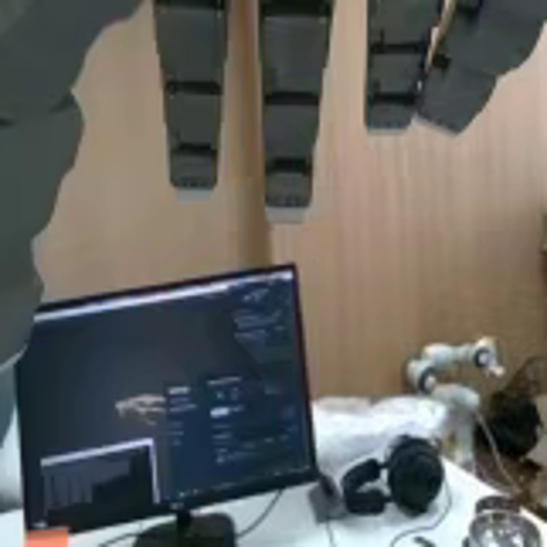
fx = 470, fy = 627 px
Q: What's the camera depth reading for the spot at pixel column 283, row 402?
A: 0.92 m
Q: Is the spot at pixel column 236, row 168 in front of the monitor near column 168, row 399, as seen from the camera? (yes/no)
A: no
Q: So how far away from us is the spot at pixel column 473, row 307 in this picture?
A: 3.04 m
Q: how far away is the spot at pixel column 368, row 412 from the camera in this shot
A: 1.08 m
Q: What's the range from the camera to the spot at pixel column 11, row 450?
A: 1.89 m
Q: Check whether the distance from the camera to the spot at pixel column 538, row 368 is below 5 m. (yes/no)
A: yes
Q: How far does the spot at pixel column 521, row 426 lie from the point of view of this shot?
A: 2.97 m
